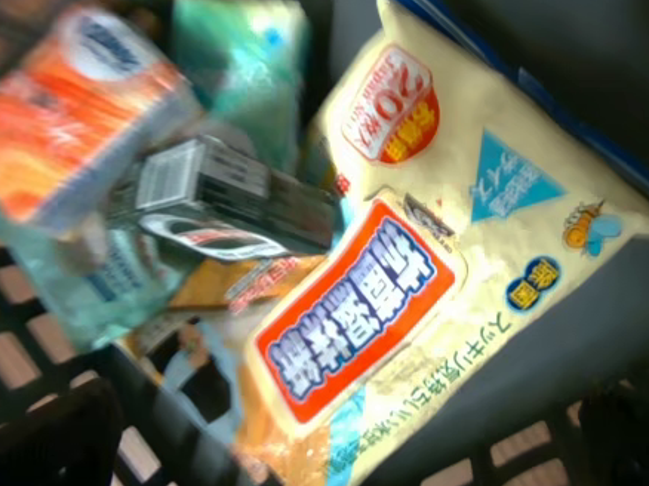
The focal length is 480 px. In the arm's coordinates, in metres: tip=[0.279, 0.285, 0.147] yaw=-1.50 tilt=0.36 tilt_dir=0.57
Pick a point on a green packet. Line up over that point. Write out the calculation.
Green packet: pixel (102, 300)
Spot straight below the gripper: (383, 294)
Error right in the image ≈ -0.129 m
Error up in the image ≈ -0.014 m
Image right, in the arm's axes = (cos(yaw), sin(yaw)) = (cos(-1.50), sin(-1.50)) = (0.071, -0.997)
Image up, in the arm's axes = (-sin(yaw), cos(yaw)) = (0.997, 0.071)
Move = error right × image right + error up × image up = -0.129 × (0.071, -0.997) + (-0.014) × (0.997, 0.071) = (-0.023, 0.128) m
Target = tip + move = (0.279, 0.285) + (-0.023, 0.128) = (0.256, 0.413) m
Distance to move = √((-0.023)² + 0.128²) = 0.130 m
Already lined up (within 0.02 m)? 0.130 ≥ 0.02, so no
